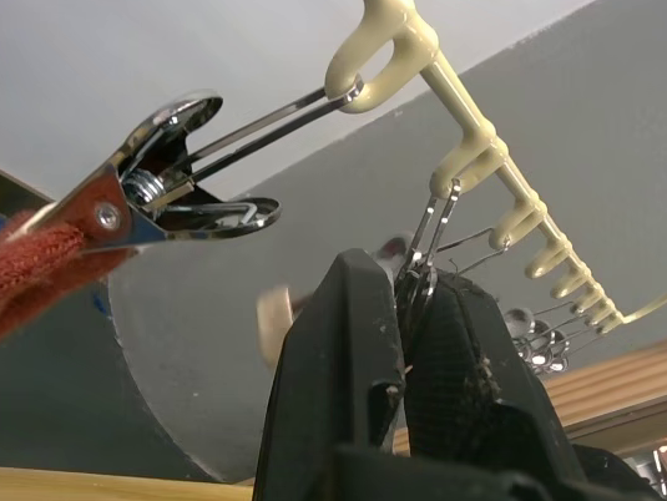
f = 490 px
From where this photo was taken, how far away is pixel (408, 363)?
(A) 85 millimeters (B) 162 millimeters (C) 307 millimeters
A
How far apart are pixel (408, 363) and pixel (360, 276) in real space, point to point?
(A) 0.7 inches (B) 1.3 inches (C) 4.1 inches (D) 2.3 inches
A
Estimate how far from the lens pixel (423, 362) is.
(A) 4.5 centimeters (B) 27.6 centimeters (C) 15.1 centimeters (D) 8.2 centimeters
D
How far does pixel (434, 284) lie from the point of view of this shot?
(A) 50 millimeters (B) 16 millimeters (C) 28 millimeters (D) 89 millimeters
D
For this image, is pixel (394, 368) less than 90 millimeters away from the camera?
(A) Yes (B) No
A
